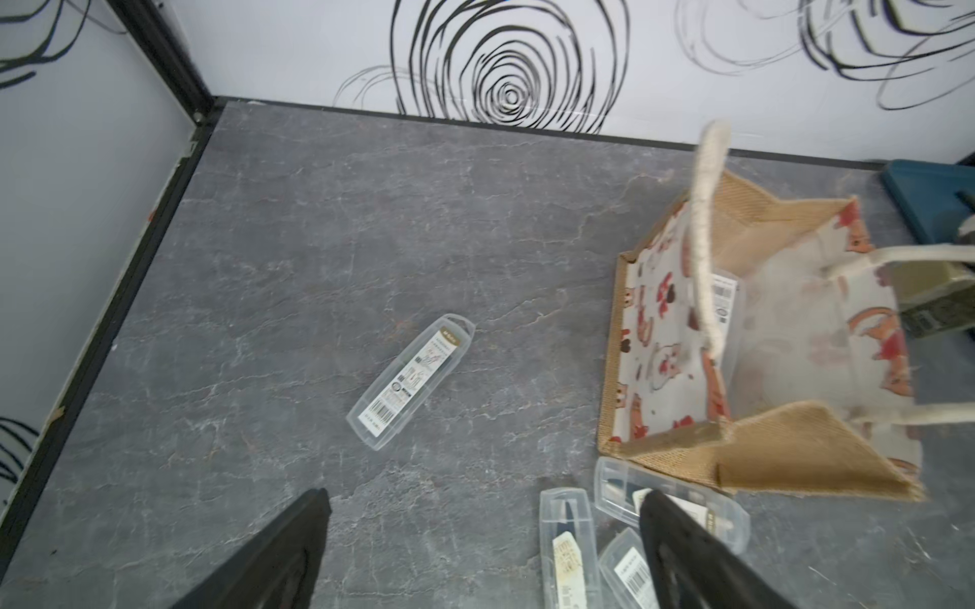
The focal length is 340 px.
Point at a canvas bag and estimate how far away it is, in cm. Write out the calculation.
Location: (770, 434)
Edge pixels: (759, 489), (774, 196)
Span in the image = √((774 - 759)² + (489 - 196)²) = 293 px
Physical span ≈ 22.0 cm
Depth = focal length × physical span / span in the image = 340 × 22.0 / 293 = 25.5 cm
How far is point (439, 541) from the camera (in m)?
0.281
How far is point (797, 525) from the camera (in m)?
0.315
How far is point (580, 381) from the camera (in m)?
0.349
